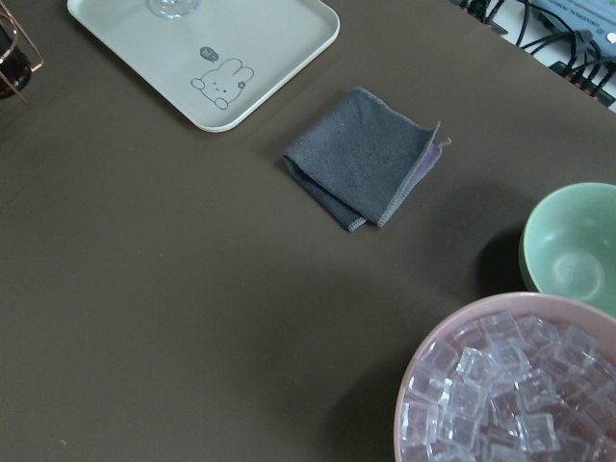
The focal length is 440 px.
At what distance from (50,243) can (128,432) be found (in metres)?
0.21

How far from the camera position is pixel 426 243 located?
0.44m

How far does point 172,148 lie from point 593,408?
1.506ft

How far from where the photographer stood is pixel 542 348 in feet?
1.16

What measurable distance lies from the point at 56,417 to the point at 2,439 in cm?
4.9

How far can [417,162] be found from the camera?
455mm

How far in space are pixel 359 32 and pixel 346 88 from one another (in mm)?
84

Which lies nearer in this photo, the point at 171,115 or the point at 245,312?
the point at 245,312

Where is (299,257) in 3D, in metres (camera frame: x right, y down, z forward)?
(-0.009, 0.027, 0.437)

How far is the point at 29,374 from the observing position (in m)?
0.41

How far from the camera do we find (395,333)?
40.7 centimetres

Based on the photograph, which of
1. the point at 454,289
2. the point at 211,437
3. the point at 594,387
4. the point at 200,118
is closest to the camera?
the point at 594,387

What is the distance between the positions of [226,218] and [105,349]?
16.7 centimetres

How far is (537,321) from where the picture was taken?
1.155 ft

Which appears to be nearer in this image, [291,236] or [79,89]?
[291,236]

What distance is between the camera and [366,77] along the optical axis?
51.3cm

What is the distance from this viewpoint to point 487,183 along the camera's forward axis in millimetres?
457

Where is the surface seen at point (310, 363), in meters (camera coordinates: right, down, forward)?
(0.001, 0.120, 0.400)

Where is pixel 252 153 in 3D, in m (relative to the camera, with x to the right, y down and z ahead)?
(-0.061, -0.083, 0.483)

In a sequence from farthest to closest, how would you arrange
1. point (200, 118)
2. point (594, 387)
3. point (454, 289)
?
point (200, 118), point (454, 289), point (594, 387)

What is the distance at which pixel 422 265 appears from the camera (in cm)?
42.9

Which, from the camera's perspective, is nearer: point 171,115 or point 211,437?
point 211,437

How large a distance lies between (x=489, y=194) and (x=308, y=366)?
0.814 feet
